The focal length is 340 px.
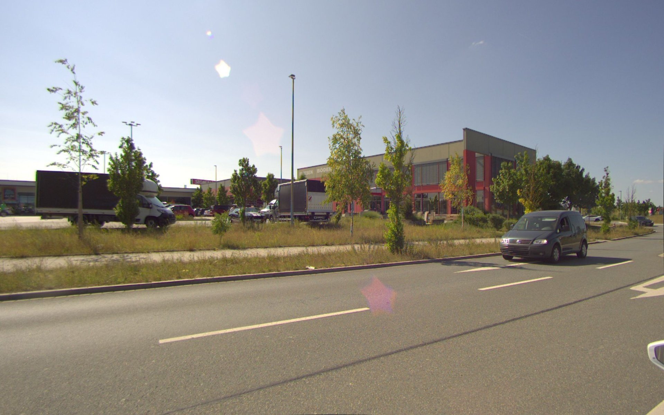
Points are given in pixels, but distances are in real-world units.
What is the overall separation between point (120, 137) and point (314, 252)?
14079 millimetres

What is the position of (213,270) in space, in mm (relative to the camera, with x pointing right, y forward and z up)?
(-3306, 9289, -1590)

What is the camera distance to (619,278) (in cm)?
815

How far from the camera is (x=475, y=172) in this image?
48.1 m

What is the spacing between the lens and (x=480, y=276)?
857cm

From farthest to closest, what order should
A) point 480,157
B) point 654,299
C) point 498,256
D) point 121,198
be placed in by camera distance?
point 480,157
point 121,198
point 498,256
point 654,299

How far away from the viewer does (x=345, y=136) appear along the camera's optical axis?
64.8 ft

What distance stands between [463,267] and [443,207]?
146ft

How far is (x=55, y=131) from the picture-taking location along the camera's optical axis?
1271 centimetres

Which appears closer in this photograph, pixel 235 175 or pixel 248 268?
pixel 248 268

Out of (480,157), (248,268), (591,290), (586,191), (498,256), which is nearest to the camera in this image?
(591,290)

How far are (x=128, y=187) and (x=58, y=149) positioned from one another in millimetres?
6583

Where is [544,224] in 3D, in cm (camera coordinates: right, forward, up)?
(853, 1385, -58)

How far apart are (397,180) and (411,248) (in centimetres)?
255

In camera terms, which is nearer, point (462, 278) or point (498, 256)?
point (462, 278)

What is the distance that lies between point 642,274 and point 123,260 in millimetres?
13610

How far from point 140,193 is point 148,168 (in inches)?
521

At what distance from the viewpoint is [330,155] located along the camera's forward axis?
1924 centimetres

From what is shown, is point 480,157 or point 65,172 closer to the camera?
point 65,172

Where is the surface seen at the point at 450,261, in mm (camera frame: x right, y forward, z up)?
(3960, 11589, -1672)

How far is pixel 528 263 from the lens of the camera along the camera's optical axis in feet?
36.1

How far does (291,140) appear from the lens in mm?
24625

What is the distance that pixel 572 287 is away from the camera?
7062mm
